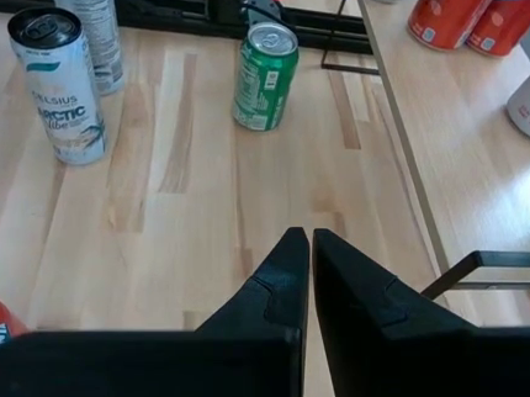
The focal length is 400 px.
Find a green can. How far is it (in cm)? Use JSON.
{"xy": [270, 47], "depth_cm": 42.0}
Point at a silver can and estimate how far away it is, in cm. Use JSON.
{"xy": [44, 28], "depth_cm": 32.2}
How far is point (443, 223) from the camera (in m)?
0.300
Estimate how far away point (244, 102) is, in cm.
47.2
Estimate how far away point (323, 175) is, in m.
0.491
